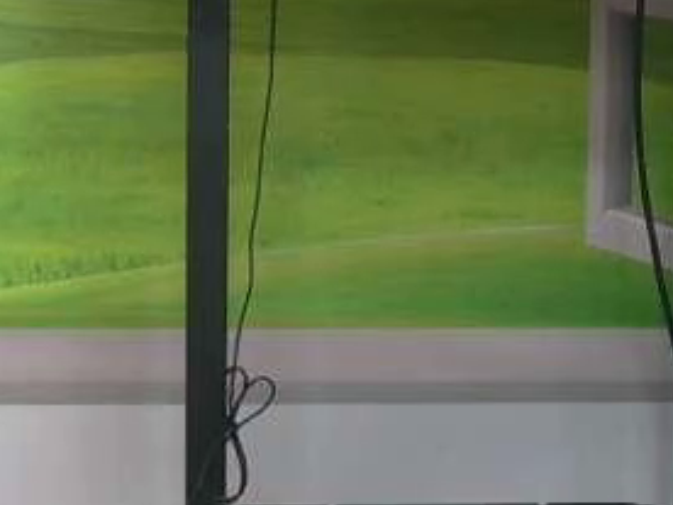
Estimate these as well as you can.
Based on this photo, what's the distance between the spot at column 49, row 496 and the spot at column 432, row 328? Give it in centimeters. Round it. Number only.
47
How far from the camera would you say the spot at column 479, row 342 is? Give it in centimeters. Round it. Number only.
109
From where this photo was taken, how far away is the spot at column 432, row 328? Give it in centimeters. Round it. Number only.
108
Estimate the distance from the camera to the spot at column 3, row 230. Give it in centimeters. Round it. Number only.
102
